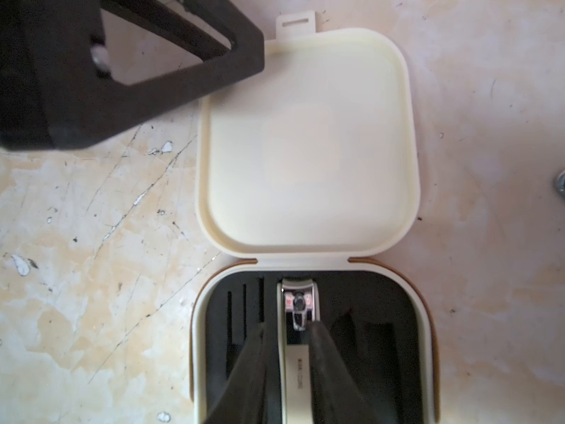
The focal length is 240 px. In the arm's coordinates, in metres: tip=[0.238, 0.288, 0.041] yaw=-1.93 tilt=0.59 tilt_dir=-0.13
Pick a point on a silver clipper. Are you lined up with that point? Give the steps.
Silver clipper: at (298, 302)
Going straight down, the gripper lands at: (291, 325)
Error right in the picture ≈ 0.004 m
Error up in the picture ≈ 0.010 m
Picture right, in the arm's axes = (cos(yaw), sin(yaw)) = (cos(-1.93), sin(-1.93)) = (-0.352, -0.936)
Picture up, in the arm's axes = (-sin(yaw), cos(yaw)) = (0.936, -0.352)
Move = error right × picture right + error up × picture up = 0.004 × (-0.352, -0.936) + 0.010 × (0.936, -0.352) = (0.008, -0.007) m
New position = tip + move = (0.238, 0.288) + (0.008, -0.007) = (0.246, 0.281) m
Length of the move = √(0.008² + (-0.007)²) = 0.011 m
Lined up (within 0.02 m)? 0.011 < 0.02, so yes
